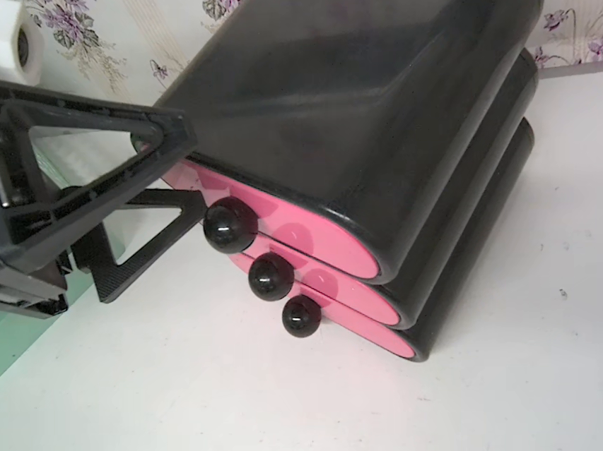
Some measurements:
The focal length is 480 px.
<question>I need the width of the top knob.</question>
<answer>29 mm.</answer>
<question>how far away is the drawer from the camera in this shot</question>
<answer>238 mm.</answer>
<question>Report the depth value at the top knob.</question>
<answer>252 mm.</answer>
